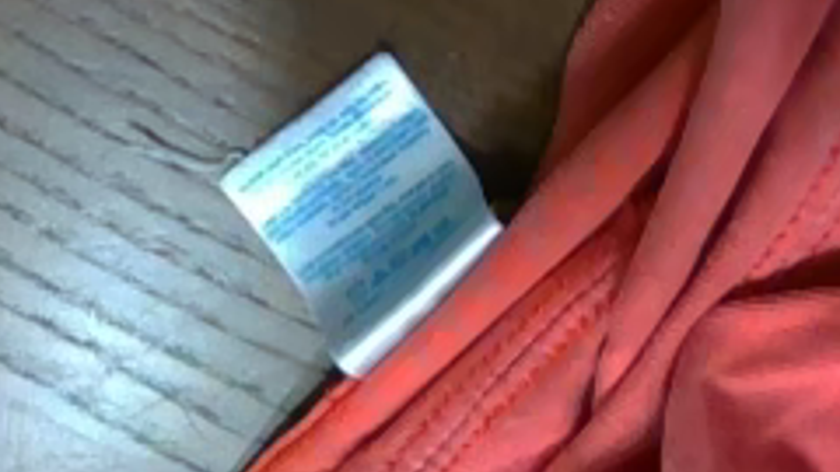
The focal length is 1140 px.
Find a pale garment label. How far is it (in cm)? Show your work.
Pixel: (358, 197)
Endpoints: (297, 119), (435, 304)
Size in pixels = sqrt((435 - 297)^2 + (304 - 119)^2) = 231 px
True size ≈ 3.4 cm
Depth = focal length * true size / size in pixels = 1140 * 3.4 / 231 = 16.8 cm
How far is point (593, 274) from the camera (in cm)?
16.0
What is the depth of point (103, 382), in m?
0.185
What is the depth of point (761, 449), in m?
0.158
